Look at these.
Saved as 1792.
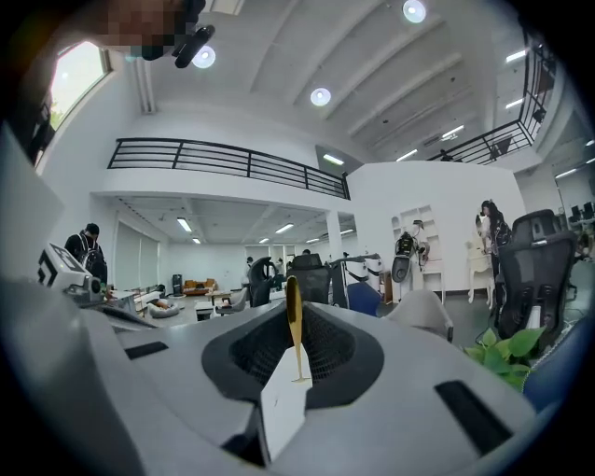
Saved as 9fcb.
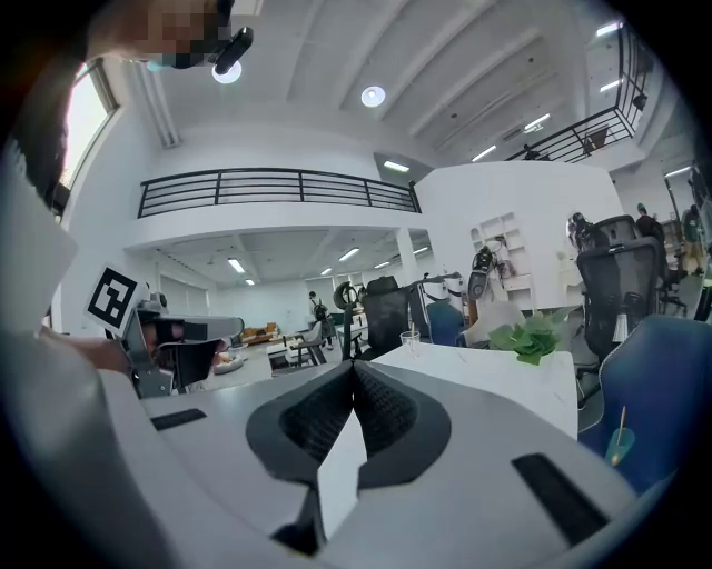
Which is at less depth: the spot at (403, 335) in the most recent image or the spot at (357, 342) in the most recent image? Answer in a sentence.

From the camera's viewpoint, the closer of the spot at (403, 335) in the most recent image and the spot at (357, 342) in the most recent image is the spot at (403, 335) in the most recent image.

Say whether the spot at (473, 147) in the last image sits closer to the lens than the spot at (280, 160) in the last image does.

No.

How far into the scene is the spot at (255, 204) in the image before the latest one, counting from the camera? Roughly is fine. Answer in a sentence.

The estimated depth of the spot at (255, 204) in the image before the latest one from the camera is 319 centimetres.

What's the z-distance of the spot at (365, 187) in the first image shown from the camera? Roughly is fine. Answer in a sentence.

From the lens, the spot at (365, 187) in the first image shown is about 358 centimetres away.

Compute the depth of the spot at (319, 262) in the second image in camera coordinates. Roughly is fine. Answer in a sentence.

The spot at (319, 262) in the second image appears at a camera distance of 592 centimetres.

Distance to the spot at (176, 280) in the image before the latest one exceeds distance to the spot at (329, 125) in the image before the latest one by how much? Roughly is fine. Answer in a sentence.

The depth gap between the spot at (329, 125) in the image before the latest one and the farther spot at (176, 280) in the image before the latest one is 95 centimetres.

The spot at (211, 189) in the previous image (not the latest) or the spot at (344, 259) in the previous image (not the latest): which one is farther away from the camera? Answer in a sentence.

Measured from the camera, the farther of the spot at (211, 189) in the previous image (not the latest) and the spot at (344, 259) in the previous image (not the latest) is the spot at (344, 259) in the previous image (not the latest).

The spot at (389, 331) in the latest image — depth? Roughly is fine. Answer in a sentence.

Looking through the camera, the spot at (389, 331) in the latest image is about 164 centimetres away.

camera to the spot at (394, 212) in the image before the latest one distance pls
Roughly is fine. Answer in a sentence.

Seen from the camera, the spot at (394, 212) in the image before the latest one lies at a depth of 285 centimetres.

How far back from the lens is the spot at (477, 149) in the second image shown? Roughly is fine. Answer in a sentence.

The z-distance from the camera to the spot at (477, 149) in the second image shown is 480 centimetres.

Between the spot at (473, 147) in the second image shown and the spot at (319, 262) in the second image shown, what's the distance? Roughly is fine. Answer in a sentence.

The direct distance between the spot at (473, 147) in the second image shown and the spot at (319, 262) in the second image shown works out to 755 centimetres.

